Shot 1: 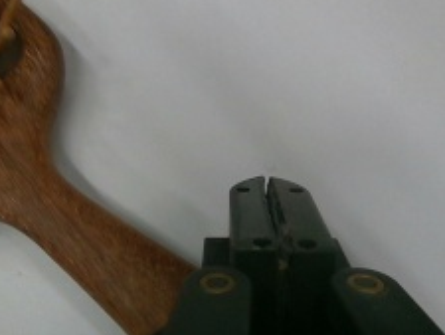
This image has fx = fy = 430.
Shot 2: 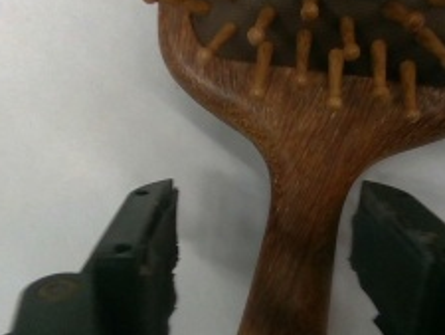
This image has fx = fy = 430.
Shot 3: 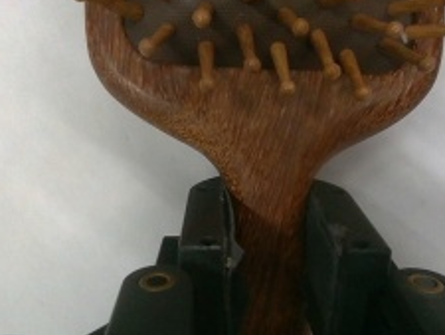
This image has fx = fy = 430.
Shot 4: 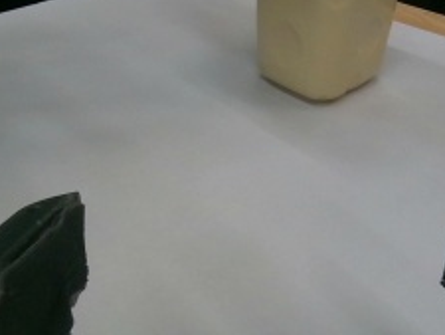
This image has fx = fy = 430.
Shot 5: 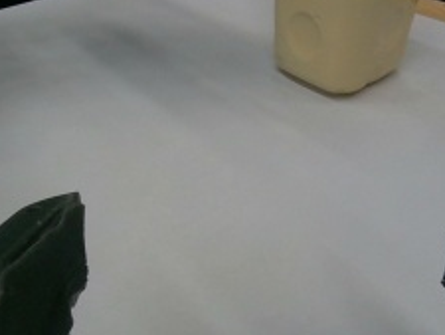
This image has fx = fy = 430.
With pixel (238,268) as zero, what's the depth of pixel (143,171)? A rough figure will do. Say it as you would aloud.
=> Sixty-one millimetres.
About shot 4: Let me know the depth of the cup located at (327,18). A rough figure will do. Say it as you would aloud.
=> Two hundred eighty-five millimetres.
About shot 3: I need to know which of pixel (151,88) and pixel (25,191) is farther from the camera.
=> Pixel (25,191).
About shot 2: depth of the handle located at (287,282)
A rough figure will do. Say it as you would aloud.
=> Eighty-five millimetres.
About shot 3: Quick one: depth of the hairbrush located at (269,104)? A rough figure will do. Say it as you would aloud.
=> Seventy-nine millimetres.
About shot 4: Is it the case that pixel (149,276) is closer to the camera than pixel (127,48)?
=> Yes.
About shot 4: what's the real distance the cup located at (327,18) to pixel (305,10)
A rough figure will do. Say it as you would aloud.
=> Sixteen millimetres.
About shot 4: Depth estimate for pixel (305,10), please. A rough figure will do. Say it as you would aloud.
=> Two hundred eighty-nine millimetres.
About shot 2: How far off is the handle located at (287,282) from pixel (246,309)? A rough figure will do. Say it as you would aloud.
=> Eleven millimetres.
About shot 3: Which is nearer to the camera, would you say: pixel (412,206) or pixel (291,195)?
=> Pixel (291,195).
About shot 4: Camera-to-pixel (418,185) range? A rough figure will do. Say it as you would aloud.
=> Two hundred fifty-nine millimetres.
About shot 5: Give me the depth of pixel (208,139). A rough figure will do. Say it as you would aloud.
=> Two hundred ninety-four millimetres.
